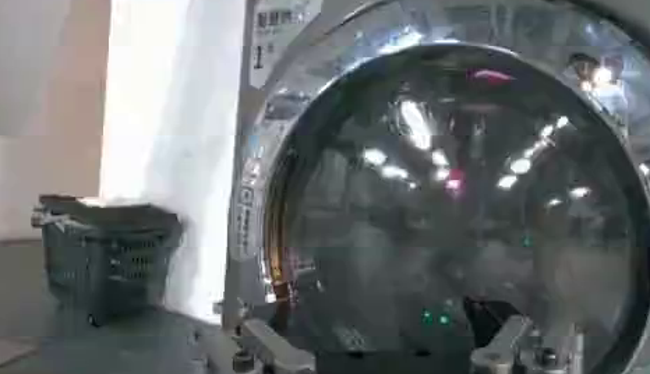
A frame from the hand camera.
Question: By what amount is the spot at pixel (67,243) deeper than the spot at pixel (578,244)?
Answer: The spot at pixel (67,243) sits 124.6 cm further back.

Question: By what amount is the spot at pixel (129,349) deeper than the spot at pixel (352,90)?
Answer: The spot at pixel (129,349) sits 90.1 cm further back.

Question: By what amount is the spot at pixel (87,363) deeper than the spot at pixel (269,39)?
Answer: The spot at pixel (87,363) sits 70.2 cm further back.

